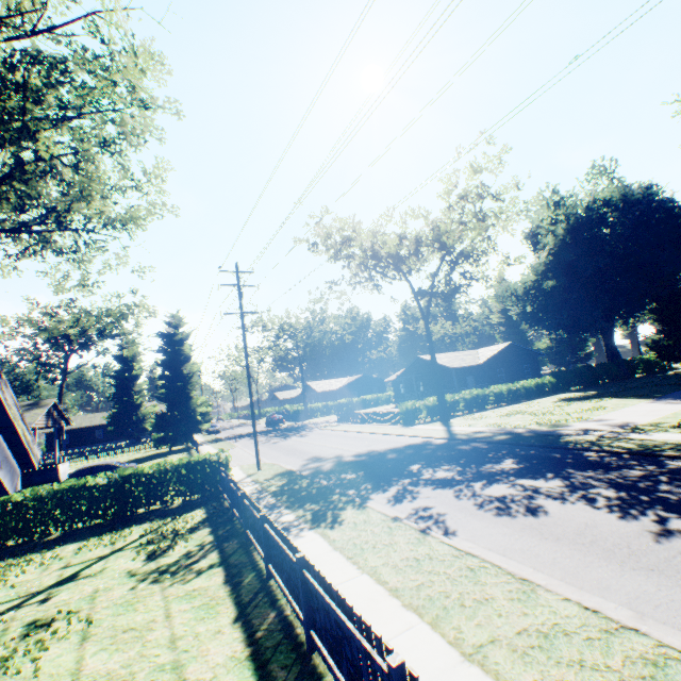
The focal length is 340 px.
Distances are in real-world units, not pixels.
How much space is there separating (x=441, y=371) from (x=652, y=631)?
4495cm

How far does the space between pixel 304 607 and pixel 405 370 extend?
43121 mm

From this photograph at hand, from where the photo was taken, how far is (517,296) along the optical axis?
4184 cm

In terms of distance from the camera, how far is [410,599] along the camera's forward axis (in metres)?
5.55

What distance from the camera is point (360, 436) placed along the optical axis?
87.1 ft

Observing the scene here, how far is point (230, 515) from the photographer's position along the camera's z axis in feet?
38.5

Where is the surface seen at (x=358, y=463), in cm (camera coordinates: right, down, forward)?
(87, 612, 1695)

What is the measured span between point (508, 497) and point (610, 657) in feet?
19.2

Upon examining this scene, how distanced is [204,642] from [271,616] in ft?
3.51

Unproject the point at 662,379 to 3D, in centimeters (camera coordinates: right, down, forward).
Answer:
(3303, 399, 3494)

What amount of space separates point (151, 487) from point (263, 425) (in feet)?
159

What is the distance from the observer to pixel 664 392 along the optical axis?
25625mm

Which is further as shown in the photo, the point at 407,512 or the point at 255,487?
the point at 255,487

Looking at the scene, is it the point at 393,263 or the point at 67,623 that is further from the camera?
the point at 393,263

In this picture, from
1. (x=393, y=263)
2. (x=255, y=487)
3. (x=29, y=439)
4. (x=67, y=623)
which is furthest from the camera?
(x=393, y=263)

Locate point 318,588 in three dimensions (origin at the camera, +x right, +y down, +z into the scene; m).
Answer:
(-0.29, 3.25, 4.45)

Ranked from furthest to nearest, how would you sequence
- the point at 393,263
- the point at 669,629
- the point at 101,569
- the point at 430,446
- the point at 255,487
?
1. the point at 393,263
2. the point at 430,446
3. the point at 255,487
4. the point at 101,569
5. the point at 669,629

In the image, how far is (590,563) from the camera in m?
5.98

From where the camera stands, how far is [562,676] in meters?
3.81

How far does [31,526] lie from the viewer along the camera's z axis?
39.2ft

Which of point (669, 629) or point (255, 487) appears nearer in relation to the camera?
point (669, 629)

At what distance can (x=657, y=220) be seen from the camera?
36469 mm

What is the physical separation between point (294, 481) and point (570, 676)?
12.2 meters
